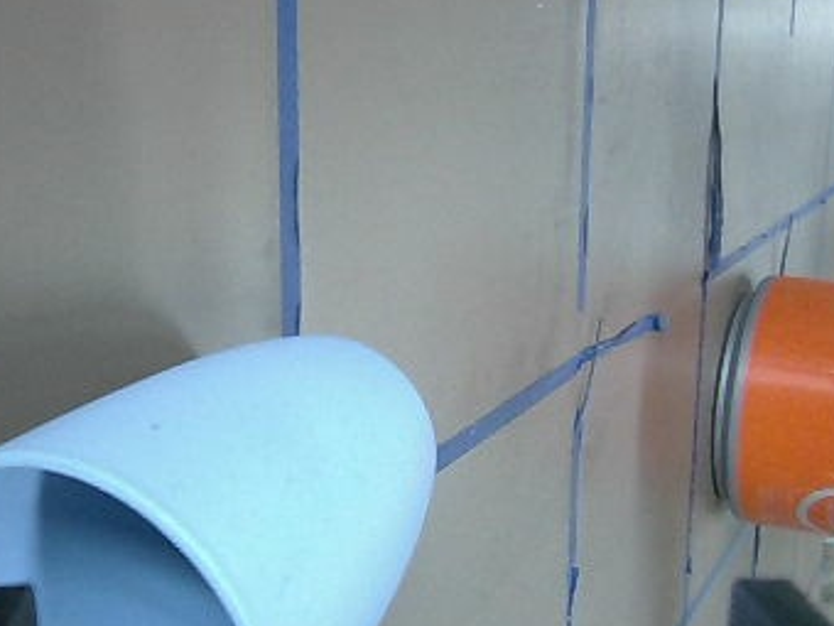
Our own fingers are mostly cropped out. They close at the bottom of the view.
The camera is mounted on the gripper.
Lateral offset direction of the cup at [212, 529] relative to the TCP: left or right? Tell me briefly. For the cup at [212, 529], it's left.
